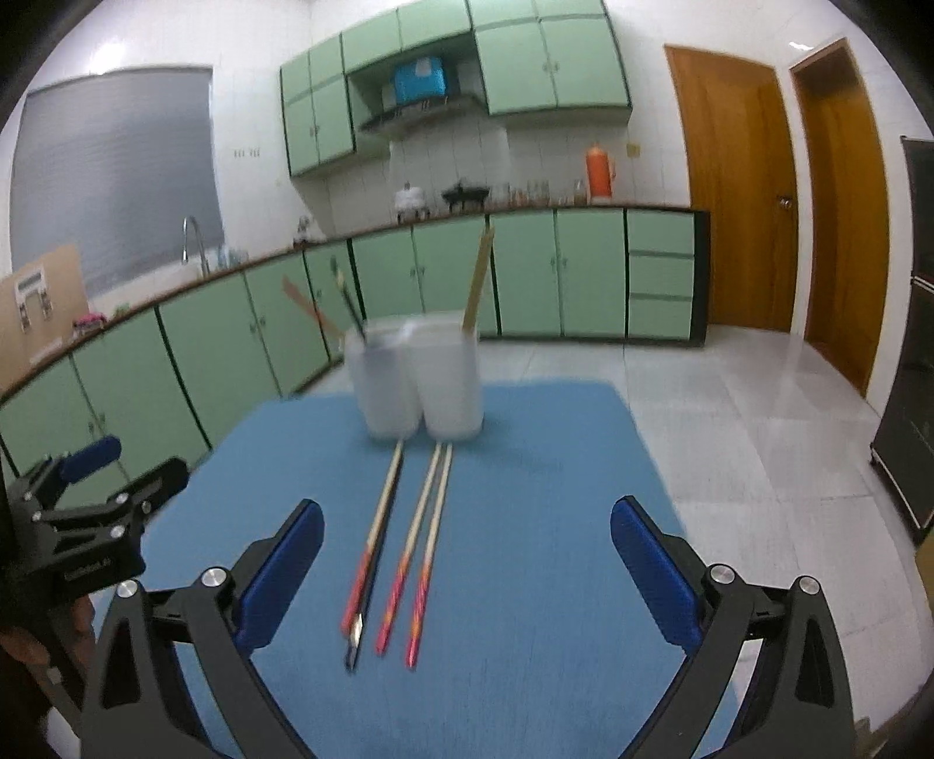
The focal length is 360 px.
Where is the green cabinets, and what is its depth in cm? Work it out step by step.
Location: (526, 275)
Edges: (494, 276), (556, 272)
Apparent size = √((556 - 494)² + (276 - 272)²) = 62 px
Physical size ≈ 33.9 cm
Distance = focal length × physical size / apparent size = 360 × 33.9 / 62 = 196.8 cm
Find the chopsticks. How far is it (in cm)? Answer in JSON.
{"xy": [403, 561], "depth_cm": 25.4}
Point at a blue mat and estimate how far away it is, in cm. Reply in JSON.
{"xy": [526, 672], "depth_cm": 16.8}
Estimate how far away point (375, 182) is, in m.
2.366
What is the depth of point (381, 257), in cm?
209.0
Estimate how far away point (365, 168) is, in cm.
232.5
